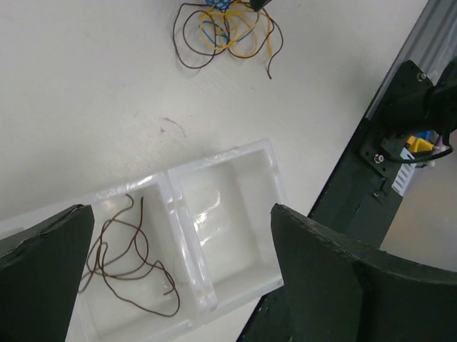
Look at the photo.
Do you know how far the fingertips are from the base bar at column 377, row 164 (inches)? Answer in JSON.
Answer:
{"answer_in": 17.4}
